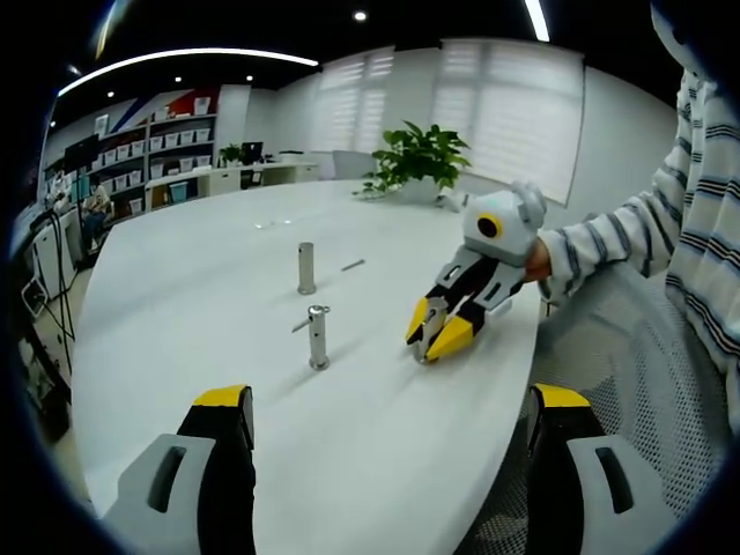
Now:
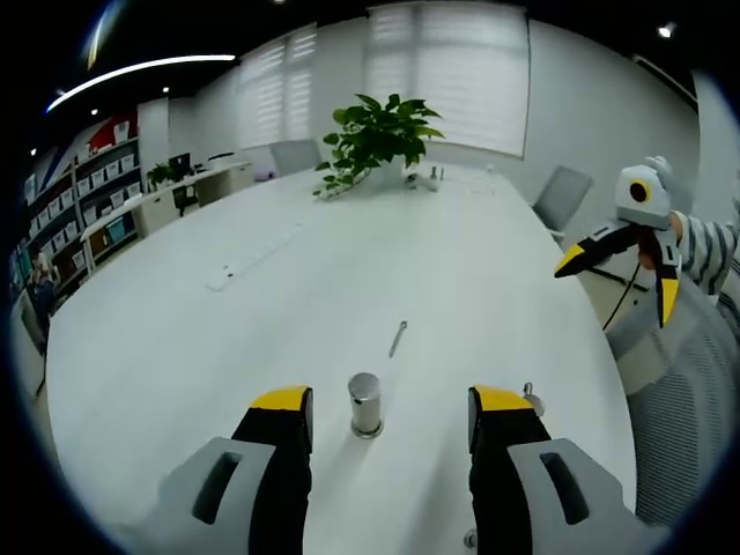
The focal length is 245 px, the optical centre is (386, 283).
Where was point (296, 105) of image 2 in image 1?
[369, 121]
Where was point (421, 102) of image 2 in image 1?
[455, 134]
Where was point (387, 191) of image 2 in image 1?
[416, 205]
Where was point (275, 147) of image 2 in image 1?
[338, 154]
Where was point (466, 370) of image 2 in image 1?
[385, 289]
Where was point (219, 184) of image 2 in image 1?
[284, 176]
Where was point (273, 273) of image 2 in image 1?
[300, 228]
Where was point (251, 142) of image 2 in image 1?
[322, 147]
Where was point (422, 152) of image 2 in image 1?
[455, 177]
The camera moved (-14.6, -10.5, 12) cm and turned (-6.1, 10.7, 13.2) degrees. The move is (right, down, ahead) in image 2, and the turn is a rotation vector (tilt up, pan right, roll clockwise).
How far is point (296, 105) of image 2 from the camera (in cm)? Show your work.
Match in image 1: (369, 121)
Lens distortion: too large to triangulate
Depth ~ 235.4 cm
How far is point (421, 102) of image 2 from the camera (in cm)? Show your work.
Match in image 1: (455, 134)
Lens distortion: too large to triangulate
Depth ~ 65.7 cm
